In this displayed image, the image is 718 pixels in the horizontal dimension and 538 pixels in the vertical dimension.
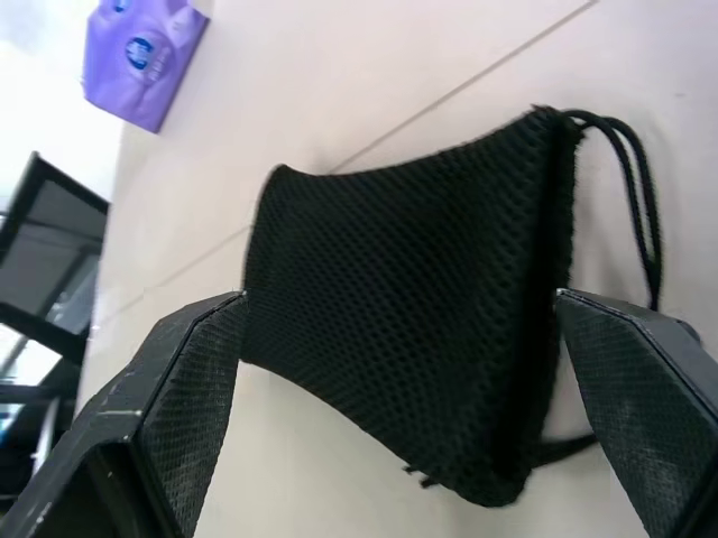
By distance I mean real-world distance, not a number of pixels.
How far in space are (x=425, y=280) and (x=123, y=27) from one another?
389 millimetres

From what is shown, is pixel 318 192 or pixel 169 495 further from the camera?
pixel 318 192

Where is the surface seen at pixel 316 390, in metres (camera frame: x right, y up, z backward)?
(-0.017, -0.047, -0.173)

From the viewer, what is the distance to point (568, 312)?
0.098 m

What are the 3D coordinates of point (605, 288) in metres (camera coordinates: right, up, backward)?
(0.068, -0.005, -0.122)

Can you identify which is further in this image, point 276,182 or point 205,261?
point 205,261

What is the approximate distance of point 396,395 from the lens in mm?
145

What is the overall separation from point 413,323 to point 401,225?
38 mm

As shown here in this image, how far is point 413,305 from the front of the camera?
0.153 meters

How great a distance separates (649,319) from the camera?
0.245 feet

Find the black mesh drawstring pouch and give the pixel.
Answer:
(415, 302)

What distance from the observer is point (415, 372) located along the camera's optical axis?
0.144m

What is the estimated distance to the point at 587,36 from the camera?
0.506ft

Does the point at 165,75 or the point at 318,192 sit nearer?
the point at 318,192

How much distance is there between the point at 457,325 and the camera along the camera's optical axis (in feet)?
0.450

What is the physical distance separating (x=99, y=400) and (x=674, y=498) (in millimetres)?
82

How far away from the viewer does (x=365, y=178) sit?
0.185 meters

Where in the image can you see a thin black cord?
(634, 201)

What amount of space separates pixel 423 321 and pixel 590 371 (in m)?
0.066
